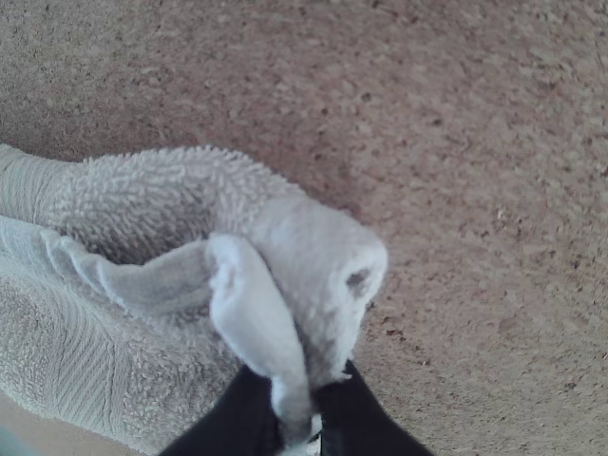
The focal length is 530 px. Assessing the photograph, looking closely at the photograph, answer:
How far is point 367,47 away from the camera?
2.76 inches

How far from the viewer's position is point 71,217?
0.320ft

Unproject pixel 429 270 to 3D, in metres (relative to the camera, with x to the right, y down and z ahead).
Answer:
(0.019, 0.005, 0.083)

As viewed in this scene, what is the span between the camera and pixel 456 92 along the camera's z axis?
6.8 cm

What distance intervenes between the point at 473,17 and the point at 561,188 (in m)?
0.028

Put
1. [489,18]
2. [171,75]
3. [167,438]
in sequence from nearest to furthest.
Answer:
[489,18] < [171,75] < [167,438]

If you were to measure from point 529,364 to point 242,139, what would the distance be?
6.4 cm

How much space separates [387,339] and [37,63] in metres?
0.095

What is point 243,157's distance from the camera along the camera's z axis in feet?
0.284

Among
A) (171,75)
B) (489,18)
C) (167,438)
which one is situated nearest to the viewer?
(489,18)

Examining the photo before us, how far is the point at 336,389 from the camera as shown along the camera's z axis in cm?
7.2

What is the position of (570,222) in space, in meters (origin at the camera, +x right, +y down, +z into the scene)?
(0.039, -0.003, 0.070)

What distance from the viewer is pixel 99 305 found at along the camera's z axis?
0.109m

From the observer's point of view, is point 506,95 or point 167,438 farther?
point 167,438

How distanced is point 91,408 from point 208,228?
0.069 meters

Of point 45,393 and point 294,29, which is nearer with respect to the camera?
point 294,29

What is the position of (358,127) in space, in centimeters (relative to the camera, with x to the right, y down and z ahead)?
(0.7, -1.7, 7.6)

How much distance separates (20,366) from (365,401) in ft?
0.349

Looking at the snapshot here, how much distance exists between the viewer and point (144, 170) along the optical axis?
9.0 cm

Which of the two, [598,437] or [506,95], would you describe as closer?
[506,95]

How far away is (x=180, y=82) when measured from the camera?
0.277 feet

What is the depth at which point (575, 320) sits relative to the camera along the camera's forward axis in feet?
0.252
